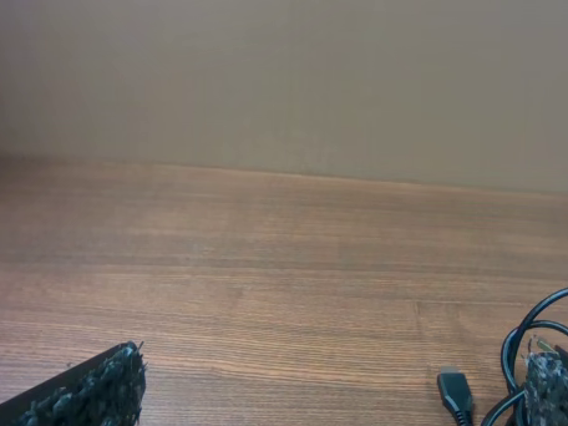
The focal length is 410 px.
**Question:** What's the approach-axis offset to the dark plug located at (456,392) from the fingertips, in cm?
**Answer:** 13.2 centimetres in the pointing direction.

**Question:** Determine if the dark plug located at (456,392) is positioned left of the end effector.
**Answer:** Nope.

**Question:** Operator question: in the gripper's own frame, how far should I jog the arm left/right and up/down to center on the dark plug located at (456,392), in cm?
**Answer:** It's 8.1 centimetres right and 15.8 centimetres down.

